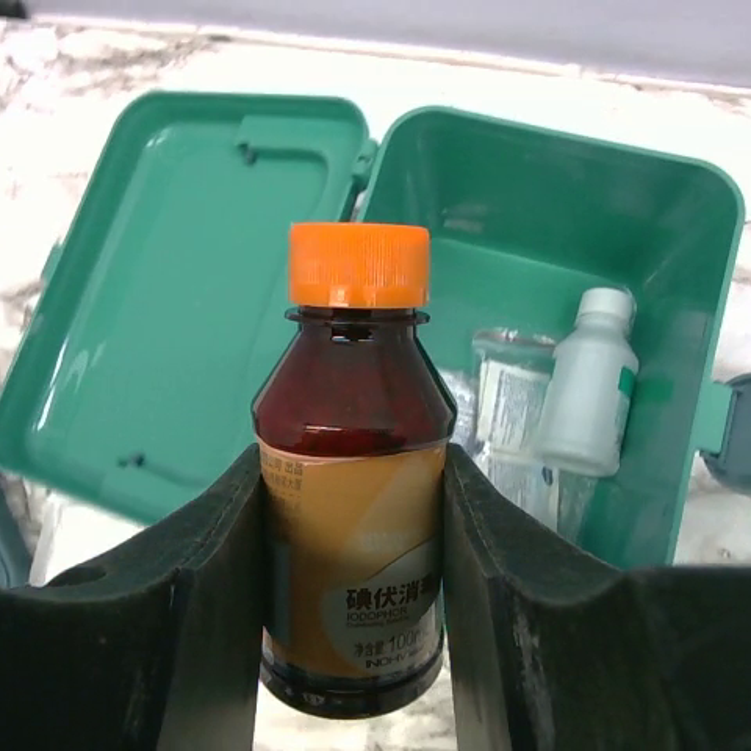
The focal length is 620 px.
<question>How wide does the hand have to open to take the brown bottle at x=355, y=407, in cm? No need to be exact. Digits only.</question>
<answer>3</answer>
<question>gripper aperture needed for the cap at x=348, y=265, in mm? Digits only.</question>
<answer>16</answer>
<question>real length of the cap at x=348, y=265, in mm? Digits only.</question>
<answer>27</answer>
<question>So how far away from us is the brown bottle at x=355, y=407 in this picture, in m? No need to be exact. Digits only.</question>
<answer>0.11</answer>
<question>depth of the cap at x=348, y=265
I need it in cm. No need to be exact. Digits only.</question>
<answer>12</answer>
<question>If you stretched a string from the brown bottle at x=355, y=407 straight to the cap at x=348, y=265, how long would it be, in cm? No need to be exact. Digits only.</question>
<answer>3</answer>
